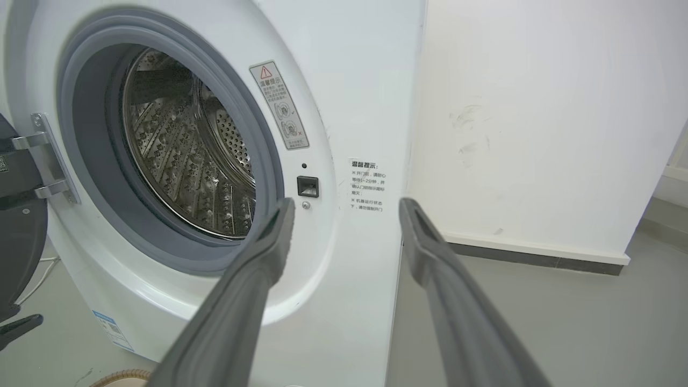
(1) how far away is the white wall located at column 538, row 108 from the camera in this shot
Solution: 68.2 cm
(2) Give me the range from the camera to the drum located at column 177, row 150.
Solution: 66.1 cm
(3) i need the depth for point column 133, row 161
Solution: 45.4 cm
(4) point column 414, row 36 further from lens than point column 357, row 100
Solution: no
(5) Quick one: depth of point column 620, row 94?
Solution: 61.5 cm
